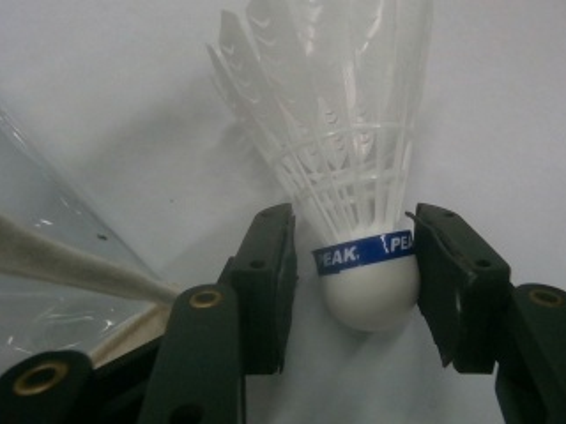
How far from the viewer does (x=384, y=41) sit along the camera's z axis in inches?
3.31

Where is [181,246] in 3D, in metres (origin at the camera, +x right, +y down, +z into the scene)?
(-0.030, 0.010, 0.116)

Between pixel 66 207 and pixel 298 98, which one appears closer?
pixel 298 98

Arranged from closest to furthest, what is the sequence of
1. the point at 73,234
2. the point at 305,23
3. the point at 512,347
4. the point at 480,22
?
the point at 512,347, the point at 305,23, the point at 73,234, the point at 480,22

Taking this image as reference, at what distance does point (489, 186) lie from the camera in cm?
13.3

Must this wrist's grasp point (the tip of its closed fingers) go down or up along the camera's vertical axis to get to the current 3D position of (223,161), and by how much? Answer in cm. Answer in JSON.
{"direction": "up", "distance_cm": 2.4}

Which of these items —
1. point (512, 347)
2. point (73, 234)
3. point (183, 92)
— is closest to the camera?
point (512, 347)

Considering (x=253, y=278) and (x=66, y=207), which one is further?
(x=66, y=207)

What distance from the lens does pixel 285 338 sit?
0.080 metres

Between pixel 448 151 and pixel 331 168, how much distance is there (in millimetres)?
70

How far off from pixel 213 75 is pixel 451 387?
13.1 centimetres

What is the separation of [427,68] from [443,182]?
2.17 inches

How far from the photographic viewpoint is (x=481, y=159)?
0.137 m

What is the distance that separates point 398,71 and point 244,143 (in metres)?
0.062

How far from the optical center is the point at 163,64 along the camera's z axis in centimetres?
14.6

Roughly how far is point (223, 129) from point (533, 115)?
12.5 cm

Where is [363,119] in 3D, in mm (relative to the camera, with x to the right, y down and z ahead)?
(19, -21, 88)

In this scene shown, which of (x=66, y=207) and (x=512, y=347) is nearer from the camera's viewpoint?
(x=512, y=347)

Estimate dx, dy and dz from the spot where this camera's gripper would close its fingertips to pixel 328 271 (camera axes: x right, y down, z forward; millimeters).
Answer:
(-9, 6, -23)

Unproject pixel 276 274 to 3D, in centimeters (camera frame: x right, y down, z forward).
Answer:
(-0.1, 1.2, 7.5)

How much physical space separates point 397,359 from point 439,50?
0.427ft

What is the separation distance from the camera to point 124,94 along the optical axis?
139mm

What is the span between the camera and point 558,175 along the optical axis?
0.137 m

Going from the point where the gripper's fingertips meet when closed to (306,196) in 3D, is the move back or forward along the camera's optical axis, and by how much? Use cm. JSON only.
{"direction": "back", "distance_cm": 1.9}

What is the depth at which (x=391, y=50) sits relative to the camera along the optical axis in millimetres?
85

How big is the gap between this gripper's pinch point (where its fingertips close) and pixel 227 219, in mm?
38

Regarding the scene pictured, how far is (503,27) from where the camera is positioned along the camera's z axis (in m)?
0.171
